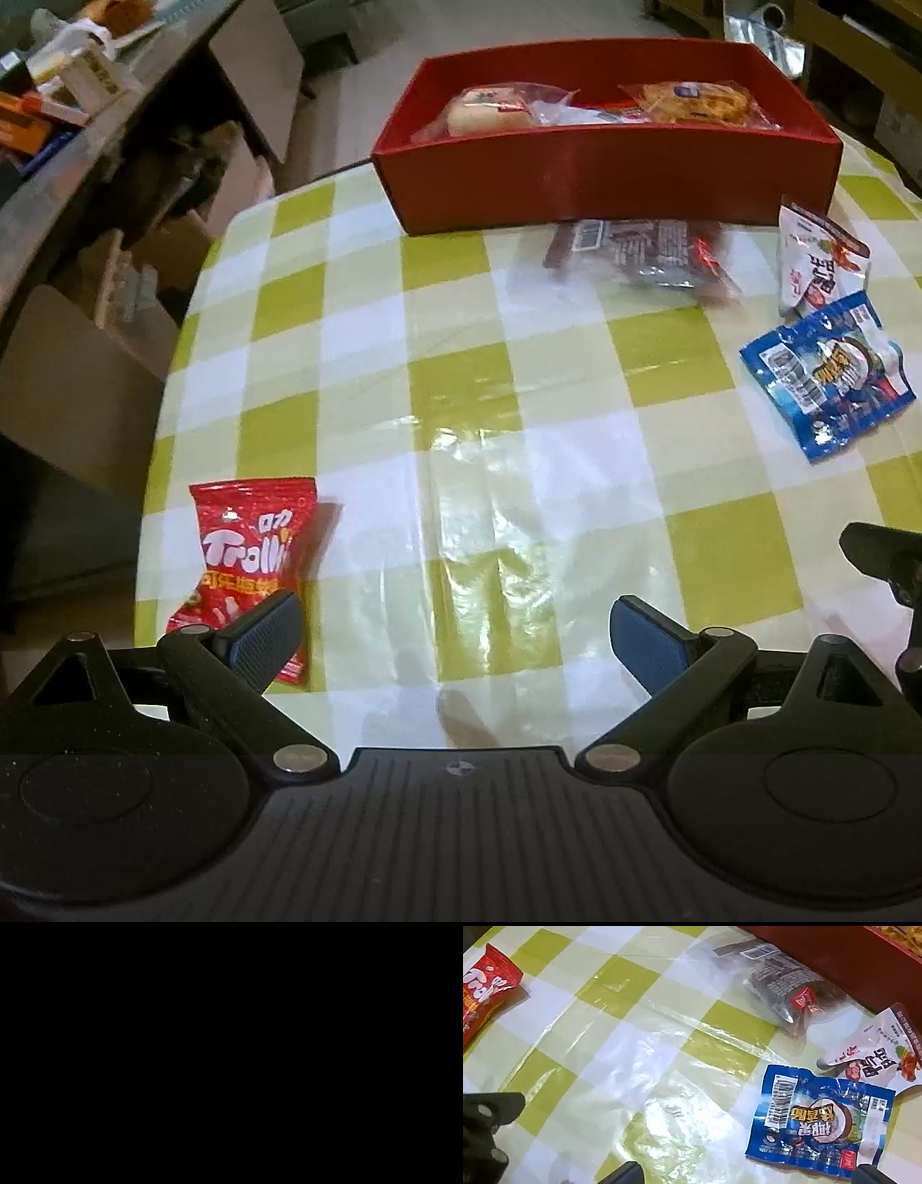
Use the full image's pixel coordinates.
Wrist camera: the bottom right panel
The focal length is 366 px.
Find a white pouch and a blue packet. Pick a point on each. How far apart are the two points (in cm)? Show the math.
White pouch: pixel (884, 1054), depth ~ 25.8 cm
Blue packet: pixel (820, 1128), depth ~ 22.7 cm
Difference in the image plane ~ 7.5 cm
Depth difference = 25.8 - 22.7 = 3.1 cm
Distance = sqrt(difference in the image plane**2 + depth difference**2) = sqrt(7.5**2 + 3.1**2) = 8.1 cm
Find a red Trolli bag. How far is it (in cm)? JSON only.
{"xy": [474, 995], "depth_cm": 25.5}
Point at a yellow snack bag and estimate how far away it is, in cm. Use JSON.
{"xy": [916, 932], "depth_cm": 30.4}
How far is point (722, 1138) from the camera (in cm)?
23.7
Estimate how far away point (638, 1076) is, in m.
0.25
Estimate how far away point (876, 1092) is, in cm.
24.3
